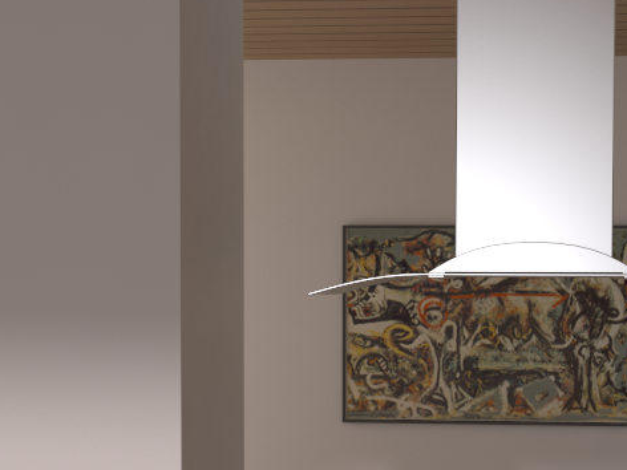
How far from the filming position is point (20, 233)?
1.93 m

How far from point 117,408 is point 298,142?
10.0ft

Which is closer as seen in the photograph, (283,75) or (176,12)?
(176,12)

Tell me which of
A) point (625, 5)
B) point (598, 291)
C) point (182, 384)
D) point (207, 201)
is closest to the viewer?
point (182, 384)

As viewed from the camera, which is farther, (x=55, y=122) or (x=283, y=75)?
(x=283, y=75)

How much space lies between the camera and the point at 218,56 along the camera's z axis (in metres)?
2.11

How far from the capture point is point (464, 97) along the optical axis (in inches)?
74.0

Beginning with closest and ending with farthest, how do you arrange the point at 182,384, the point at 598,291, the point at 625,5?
the point at 182,384 < the point at 625,5 < the point at 598,291

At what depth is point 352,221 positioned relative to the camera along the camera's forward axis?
4809 mm

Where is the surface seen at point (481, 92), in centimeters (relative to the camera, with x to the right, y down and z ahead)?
(27, -23, 188)

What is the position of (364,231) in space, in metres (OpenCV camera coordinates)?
(0.21, -0.01, 4.78)

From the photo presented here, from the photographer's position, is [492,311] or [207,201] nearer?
[207,201]

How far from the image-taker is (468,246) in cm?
187

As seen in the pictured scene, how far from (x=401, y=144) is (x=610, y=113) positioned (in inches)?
116

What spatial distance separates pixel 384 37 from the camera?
4413 mm

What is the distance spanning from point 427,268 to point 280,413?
846 millimetres

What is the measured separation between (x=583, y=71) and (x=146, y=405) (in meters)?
0.87

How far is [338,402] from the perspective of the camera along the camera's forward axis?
188 inches

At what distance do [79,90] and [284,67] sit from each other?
119 inches

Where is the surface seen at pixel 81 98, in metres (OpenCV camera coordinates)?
(-0.36, -0.21, 1.92)

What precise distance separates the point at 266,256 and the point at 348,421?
2.47 feet

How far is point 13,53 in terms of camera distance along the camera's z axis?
1.94 metres

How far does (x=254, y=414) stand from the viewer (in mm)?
4852
